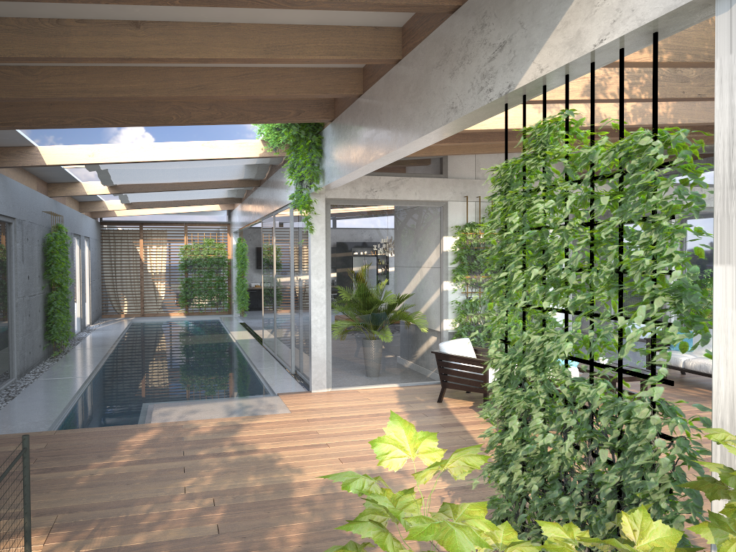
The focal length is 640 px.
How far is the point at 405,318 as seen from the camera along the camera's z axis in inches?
359

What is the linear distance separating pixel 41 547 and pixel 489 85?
3.99 meters

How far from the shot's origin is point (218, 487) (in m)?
5.08

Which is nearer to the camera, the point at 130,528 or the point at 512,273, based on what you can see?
the point at 512,273

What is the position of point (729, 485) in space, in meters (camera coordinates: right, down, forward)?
(0.86, 0.50, 1.52)

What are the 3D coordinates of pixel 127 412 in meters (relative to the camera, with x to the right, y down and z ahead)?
(-3.02, 1.71, 8.00)

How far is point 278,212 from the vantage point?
1135 cm

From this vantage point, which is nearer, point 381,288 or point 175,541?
point 175,541

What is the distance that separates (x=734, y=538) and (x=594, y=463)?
4.06 ft

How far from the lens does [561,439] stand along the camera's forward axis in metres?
3.15

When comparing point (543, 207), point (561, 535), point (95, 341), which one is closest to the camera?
point (561, 535)

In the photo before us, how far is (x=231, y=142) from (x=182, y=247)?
12.1m

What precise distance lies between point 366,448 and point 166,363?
6.77m

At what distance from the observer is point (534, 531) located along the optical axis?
3.10 m

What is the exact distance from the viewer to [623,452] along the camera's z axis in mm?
2746

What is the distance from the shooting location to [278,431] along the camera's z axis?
6726 millimetres

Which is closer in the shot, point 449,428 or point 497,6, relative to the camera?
point 497,6

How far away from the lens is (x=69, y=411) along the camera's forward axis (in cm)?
805

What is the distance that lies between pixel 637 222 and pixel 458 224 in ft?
22.2

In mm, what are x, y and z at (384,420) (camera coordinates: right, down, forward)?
(182, 1624, 7183)

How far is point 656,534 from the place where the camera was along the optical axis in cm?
160

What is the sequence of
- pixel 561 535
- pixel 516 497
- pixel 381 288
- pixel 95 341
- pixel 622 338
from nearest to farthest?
pixel 561 535, pixel 622 338, pixel 516 497, pixel 381 288, pixel 95 341

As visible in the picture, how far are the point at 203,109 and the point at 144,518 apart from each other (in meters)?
4.27
